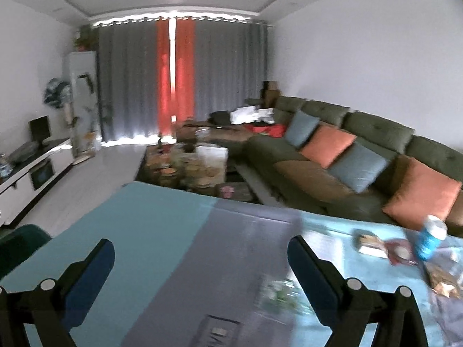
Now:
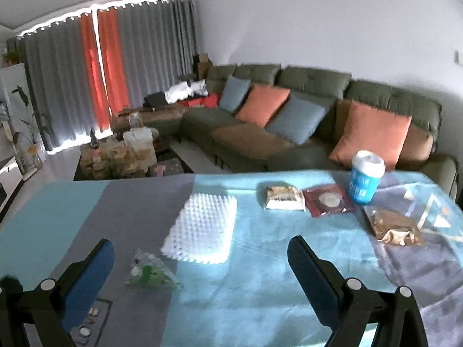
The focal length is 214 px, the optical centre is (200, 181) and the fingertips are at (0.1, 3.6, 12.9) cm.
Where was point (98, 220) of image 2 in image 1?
[211, 237]
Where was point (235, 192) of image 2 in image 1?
[335, 234]
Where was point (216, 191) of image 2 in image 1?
[321, 230]
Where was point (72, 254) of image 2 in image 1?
[188, 267]
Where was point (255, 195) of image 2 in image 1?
[350, 239]
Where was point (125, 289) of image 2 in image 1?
[253, 311]
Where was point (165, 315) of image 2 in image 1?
[290, 336]
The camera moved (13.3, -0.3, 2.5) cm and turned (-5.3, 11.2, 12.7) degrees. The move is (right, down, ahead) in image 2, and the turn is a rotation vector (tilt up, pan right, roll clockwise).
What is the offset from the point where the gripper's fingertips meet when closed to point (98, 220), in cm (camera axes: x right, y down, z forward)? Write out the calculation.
In image 1: (211, 237)
Lens distortion: too large to triangulate
Estimated depth ≈ 31.3 cm
Right of the camera ≈ -16.5 cm
Down from the camera ≈ 6.3 cm
Offset = (right, down, depth) − fingertips = (-16.5, 6.3, 31.3) − (0.1, 3.6, 12.9) = (-16.6, 2.7, 18.4) cm
Would the fingertips close on that exact spot? no
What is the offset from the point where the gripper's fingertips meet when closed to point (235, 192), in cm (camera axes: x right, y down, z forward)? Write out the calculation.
In image 1: (335, 234)
Lens distortion: too large to triangulate
Estimated depth ≈ 34.7 cm
Right of the camera = (x − centre x) × depth / focal length = (235 − 200) × 34.7 / 214 = 5.7 cm
Down from the camera = (y − centre y) × depth / focal length = (192 − 181) × 34.7 / 214 = 1.8 cm
Offset = (right, down, depth) − fingertips = (5.7, 1.8, 34.7) − (0.1, 3.6, 12.9) = (5.6, -1.8, 21.8) cm
Would the fingertips close on that exact spot? no
